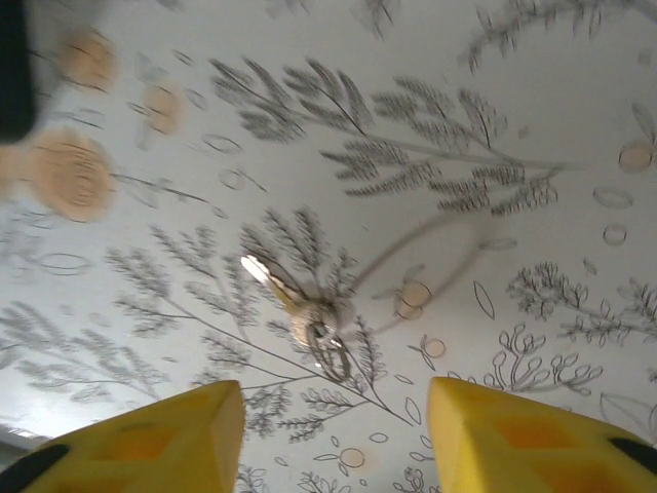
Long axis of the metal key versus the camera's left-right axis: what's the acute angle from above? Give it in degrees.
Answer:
~56°
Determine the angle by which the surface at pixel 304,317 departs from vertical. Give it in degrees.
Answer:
~88°
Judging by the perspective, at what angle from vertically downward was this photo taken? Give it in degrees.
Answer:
~17°
